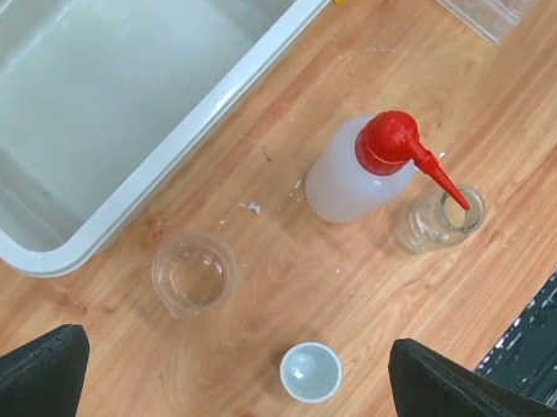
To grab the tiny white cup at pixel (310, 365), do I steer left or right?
right

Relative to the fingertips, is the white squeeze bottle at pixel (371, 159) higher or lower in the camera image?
higher

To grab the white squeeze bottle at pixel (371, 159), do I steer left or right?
right

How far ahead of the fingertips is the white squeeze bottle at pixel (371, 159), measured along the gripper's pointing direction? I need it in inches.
6.8

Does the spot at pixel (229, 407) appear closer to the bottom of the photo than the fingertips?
yes

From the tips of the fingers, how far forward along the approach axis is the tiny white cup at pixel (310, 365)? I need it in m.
0.128

